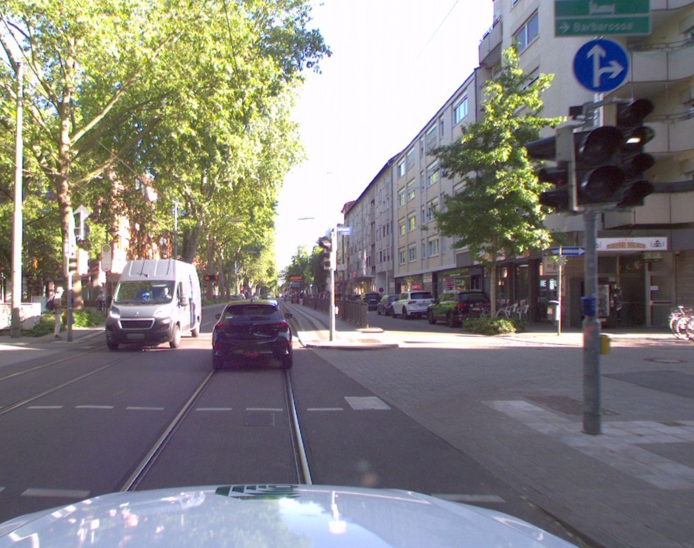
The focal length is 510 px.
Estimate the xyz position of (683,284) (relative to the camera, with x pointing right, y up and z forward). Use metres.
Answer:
(12.62, -0.46, 22.63)

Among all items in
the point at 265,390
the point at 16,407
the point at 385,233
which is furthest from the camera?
the point at 385,233

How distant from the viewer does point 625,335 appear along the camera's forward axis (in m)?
18.9

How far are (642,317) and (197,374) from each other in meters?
19.9

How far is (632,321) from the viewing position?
928 inches

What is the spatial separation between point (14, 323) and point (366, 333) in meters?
12.6

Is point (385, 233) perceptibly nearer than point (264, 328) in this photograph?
No

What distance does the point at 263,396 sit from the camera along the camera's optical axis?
752 cm

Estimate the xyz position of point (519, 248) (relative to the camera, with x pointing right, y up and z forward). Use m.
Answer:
(5.82, 0.88, 19.67)

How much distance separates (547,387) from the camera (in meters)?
8.62

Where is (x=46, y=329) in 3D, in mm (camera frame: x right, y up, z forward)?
(-11557, -2109, 17645)

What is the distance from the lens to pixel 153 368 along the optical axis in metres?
9.90

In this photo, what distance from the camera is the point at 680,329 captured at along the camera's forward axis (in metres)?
17.2

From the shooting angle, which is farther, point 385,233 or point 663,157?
point 385,233

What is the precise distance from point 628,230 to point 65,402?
2097cm

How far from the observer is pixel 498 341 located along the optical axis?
16.5m

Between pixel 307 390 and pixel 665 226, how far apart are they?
68.0 feet

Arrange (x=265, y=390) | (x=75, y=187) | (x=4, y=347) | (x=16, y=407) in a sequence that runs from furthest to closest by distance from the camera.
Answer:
(x=75, y=187), (x=4, y=347), (x=265, y=390), (x=16, y=407)

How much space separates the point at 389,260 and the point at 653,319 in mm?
35593

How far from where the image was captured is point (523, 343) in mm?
15979

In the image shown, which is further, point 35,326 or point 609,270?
point 609,270

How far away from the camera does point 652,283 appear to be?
2641 centimetres

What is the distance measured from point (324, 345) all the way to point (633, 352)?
7467 mm
